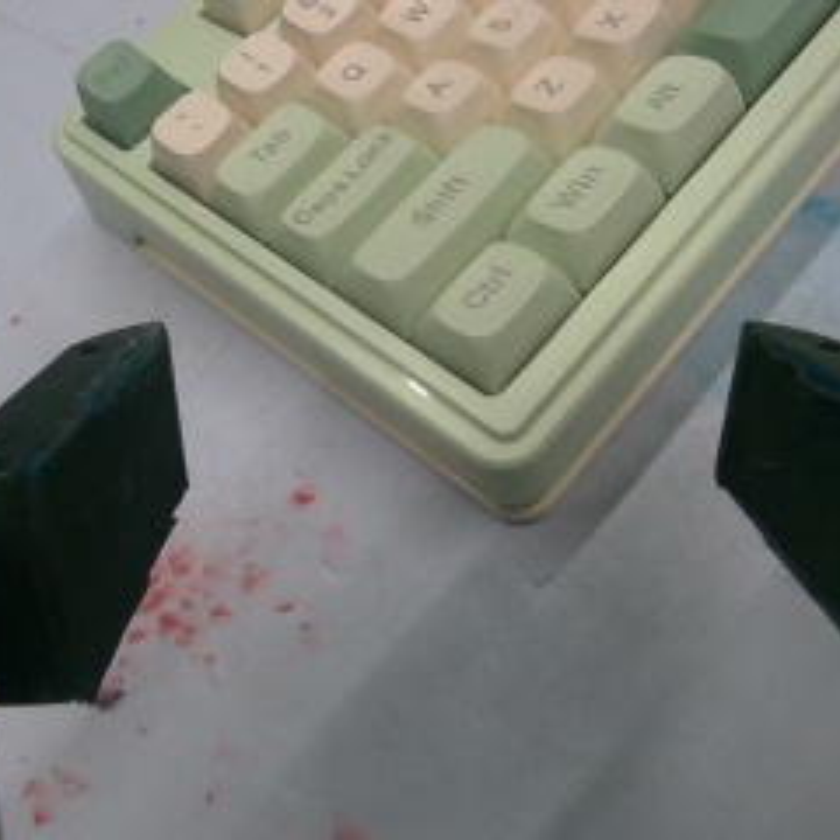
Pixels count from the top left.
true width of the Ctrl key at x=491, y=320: 2.2 cm
